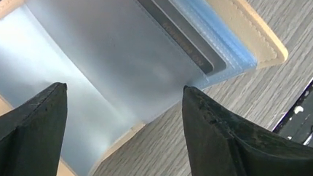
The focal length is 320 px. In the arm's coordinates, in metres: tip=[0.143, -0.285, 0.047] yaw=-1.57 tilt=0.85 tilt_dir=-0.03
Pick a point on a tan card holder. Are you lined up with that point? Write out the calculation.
Tan card holder: at (257, 28)
Spot straight below the gripper: (122, 88)
Gap right in the picture ≈ 0.052 m
Gap up in the picture ≈ 0.029 m
Picture right, in the arm's axes = (cos(yaw), sin(yaw)) = (cos(-1.57), sin(-1.57)) = (0.001, -1.000)
Picture up, in the arm's axes = (-sin(yaw), cos(yaw)) = (1.000, 0.001)
Move = gap right × picture right + gap up × picture up = 0.052 × (0.001, -1.000) + 0.029 × (1.000, 0.001) = (0.029, -0.052) m
New position = tip + move = (0.143, -0.285) + (0.029, -0.052) = (0.172, -0.337) m
Distance to move = √(0.029² + (-0.052)²) = 0.060 m
Lined up (within 0.02 m)? 0.060 ≥ 0.02, so no
